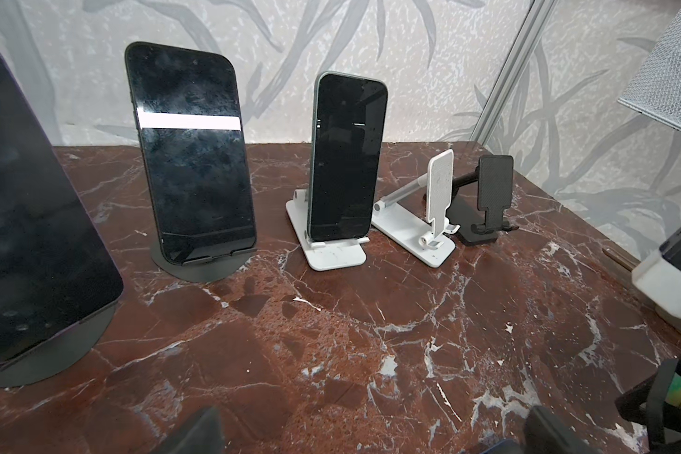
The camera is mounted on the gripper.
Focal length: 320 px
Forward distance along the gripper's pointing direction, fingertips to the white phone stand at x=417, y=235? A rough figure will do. Approximately 31 centimetres.
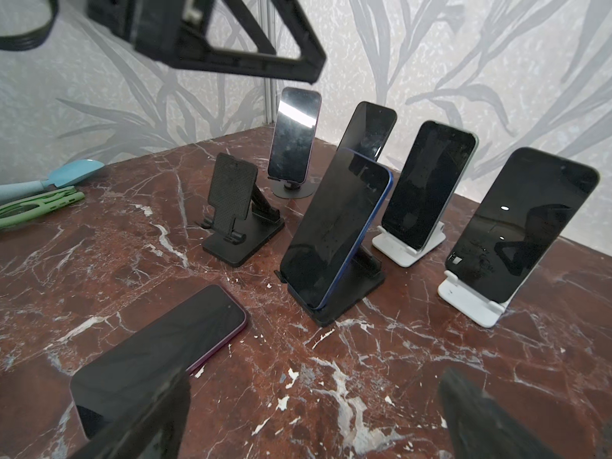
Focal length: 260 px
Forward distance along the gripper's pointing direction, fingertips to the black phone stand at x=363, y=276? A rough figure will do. Approximately 21 centimetres.
